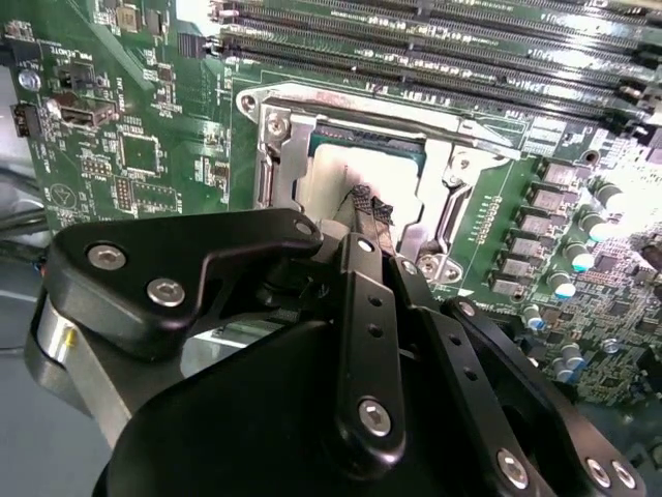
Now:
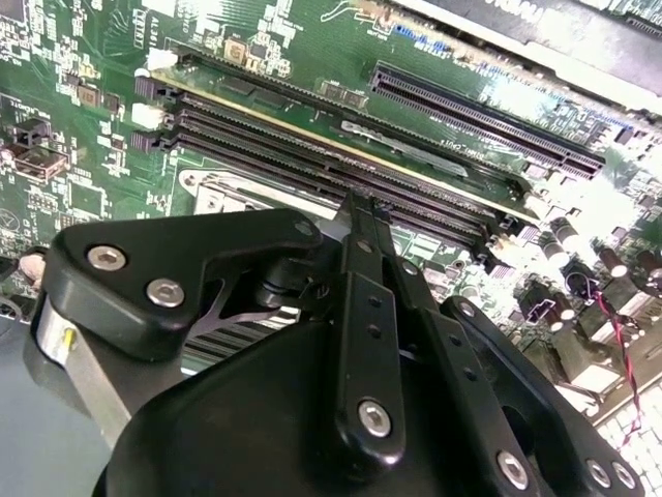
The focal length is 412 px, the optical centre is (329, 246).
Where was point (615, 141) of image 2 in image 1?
out of view
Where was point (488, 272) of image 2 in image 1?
[645, 143]
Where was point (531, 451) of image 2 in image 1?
on the gripper
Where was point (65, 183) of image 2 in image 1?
[116, 138]
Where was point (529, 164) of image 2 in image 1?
out of view
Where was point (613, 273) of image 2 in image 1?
out of view
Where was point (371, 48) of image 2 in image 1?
out of view
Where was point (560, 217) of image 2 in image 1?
out of view
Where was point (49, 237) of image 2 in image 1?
[105, 209]
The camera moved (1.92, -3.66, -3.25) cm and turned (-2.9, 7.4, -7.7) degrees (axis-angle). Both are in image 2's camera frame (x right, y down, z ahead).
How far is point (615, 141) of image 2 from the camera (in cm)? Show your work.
In image 1: out of view, so can't triangulate
Depth ≈ 15.0 cm
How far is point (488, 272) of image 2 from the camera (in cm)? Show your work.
In image 1: (645, 143)
Lens distortion: small
Corrected for the turn = (645, 143) rotated by (2.9, -7.4, 7.7) degrees = (582, 167)
Parallax in y = 167 - 272 = -105 px
Pixels from centre = 167 - 246 = -79 px
Depth = (focal length * move down - pixels from centre * move ahead) / parallax = (412 * (-3.66) - (-79) * (-3.25)) / (-105) = (-1507.92 - 256.75) / (-105) = -1764.67 / (-105) = 16.8 cm
